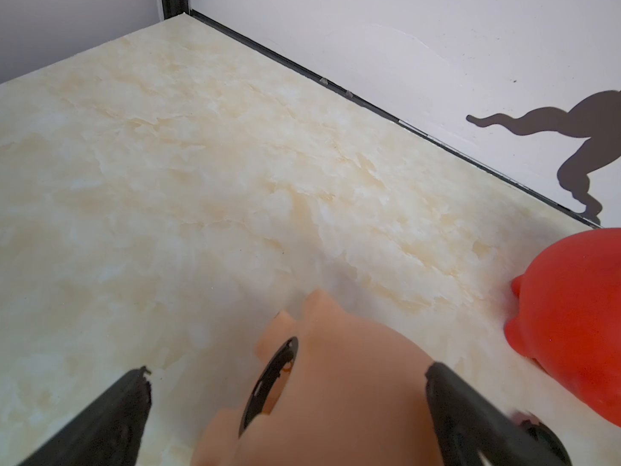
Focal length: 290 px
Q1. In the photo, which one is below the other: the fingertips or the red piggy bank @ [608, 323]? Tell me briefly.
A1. In the photo, the fingertips are below the red piggy bank @ [608, 323].

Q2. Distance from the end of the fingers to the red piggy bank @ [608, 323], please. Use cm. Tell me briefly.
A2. The red piggy bank @ [608, 323] is 19.2 cm away.

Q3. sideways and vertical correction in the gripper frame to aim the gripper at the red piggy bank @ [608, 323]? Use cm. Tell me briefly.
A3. Go 18.0 cm right and 3.2 cm down.

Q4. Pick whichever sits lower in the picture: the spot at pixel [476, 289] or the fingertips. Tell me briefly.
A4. In the picture, the fingertips appear lower than the spot at pixel [476, 289].

